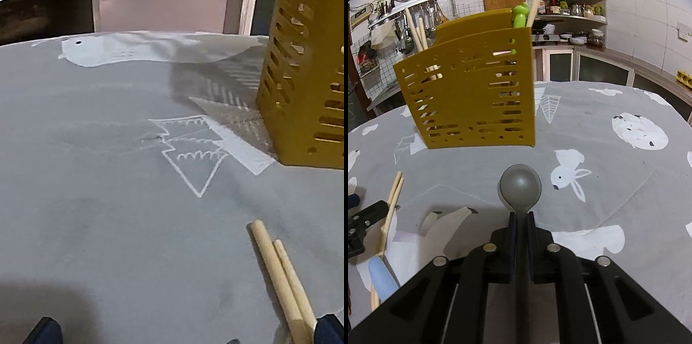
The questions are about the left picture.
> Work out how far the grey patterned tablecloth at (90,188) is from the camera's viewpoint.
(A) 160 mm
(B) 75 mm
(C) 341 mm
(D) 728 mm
(A)
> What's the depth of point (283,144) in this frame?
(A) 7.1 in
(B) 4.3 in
(A)
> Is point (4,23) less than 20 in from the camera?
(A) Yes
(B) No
(B)
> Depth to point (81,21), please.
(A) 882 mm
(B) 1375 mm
(A)
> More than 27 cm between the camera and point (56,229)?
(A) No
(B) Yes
(A)
